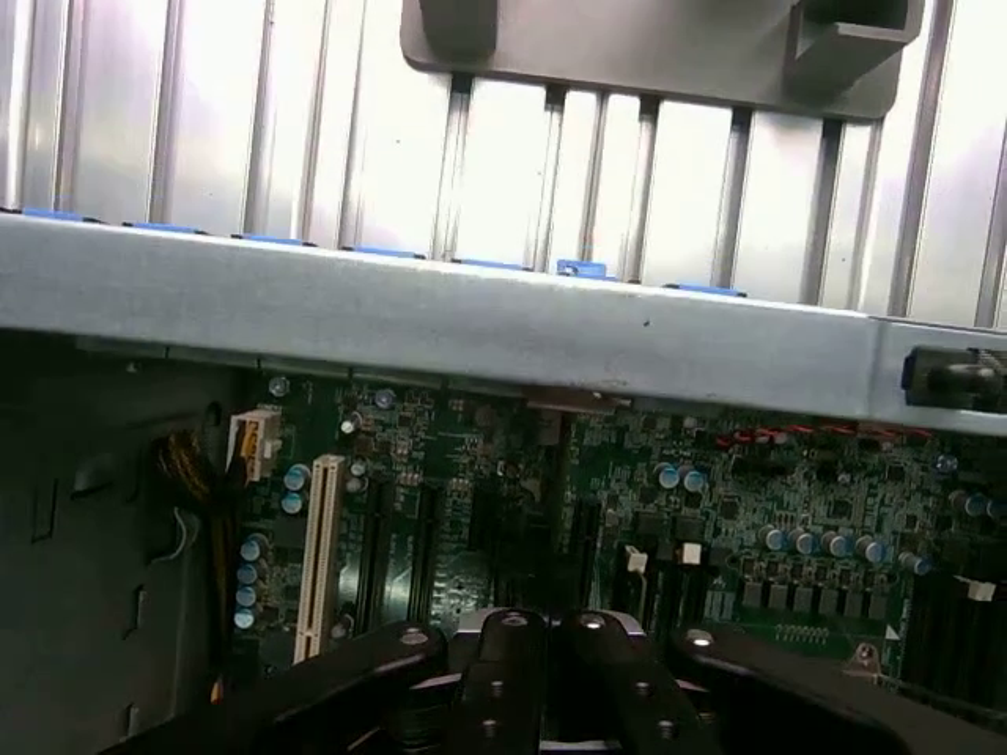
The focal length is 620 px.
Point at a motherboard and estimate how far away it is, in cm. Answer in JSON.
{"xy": [792, 530], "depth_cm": 24.9}
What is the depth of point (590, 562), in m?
0.243
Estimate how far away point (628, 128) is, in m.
0.259
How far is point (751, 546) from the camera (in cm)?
25.0
